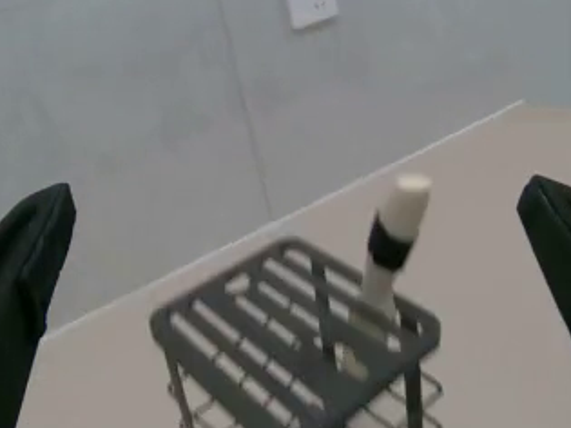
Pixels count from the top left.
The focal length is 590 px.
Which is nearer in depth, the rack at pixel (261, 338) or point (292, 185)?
rack at pixel (261, 338)
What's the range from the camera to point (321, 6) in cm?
89.0
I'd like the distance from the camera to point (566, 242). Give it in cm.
11.1
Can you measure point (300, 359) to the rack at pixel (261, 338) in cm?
2.8
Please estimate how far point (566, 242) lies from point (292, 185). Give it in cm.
82.6
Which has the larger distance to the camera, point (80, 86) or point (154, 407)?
point (80, 86)
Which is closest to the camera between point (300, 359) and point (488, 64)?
point (300, 359)
